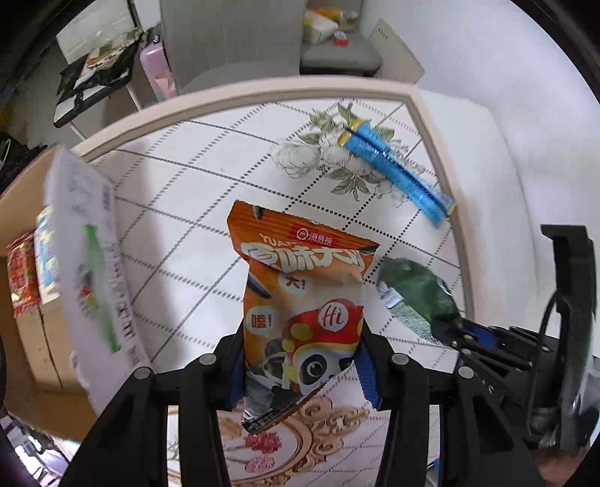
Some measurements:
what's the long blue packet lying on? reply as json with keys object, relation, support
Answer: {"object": "long blue packet", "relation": "on", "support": "table with patterned cover"}
distance camera the crinkly orange snack bag located at (x=300, y=300)
Answer: The depth is 91 millimetres.
Looking at this photo, is pixel (x=159, y=193) or pixel (x=319, y=120) farther from where the picture was taken?
Answer: Pixel (x=319, y=120) is farther.
distance camera pixel (x=265, y=244)
Answer: About 96 millimetres.
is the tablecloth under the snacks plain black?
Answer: No, it's white with a diamond line pattern and flowers.
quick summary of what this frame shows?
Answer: A black gripper is at an orange snack bag over a white patterned table, with a blue packet, a green package and an open cardboard box of items around it.
